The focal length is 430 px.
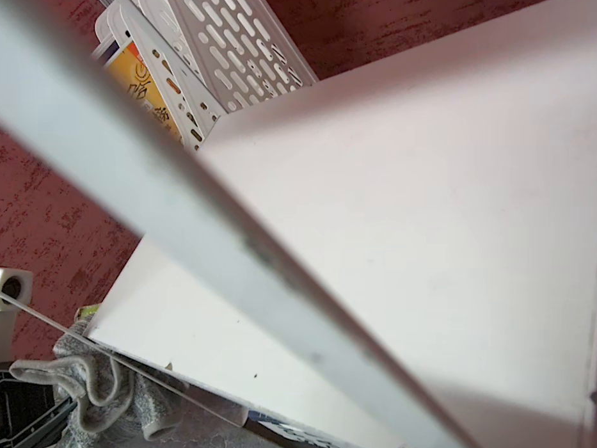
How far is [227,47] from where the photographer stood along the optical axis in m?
0.475

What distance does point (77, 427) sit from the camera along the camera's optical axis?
299mm

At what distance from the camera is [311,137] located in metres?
0.259

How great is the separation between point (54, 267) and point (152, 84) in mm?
361

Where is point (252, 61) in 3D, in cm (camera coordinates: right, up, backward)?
(-5.3, 17.2, -49.5)

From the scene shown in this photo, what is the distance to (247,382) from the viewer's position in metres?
0.174

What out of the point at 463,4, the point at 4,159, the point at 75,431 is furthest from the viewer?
the point at 4,159

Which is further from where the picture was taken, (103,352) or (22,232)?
(22,232)

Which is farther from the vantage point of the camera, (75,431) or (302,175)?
(75,431)

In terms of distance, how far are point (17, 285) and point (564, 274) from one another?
1.239ft

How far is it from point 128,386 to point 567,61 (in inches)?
12.48

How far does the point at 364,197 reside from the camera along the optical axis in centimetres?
19.6

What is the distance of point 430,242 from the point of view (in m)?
0.158

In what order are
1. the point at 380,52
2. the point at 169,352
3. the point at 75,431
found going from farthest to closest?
the point at 380,52, the point at 75,431, the point at 169,352

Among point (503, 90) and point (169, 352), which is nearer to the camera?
point (503, 90)

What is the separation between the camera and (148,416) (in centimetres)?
31.3

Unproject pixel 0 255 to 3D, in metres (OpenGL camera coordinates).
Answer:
(-0.480, -0.047, -0.688)

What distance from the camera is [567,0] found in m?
0.191

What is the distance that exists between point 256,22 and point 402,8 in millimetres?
195

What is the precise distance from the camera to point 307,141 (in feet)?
0.849

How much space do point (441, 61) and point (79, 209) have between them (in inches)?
28.19

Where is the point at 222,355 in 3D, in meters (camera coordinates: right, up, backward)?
(-0.035, -0.056, -0.194)

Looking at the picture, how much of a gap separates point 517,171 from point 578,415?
8.0 centimetres
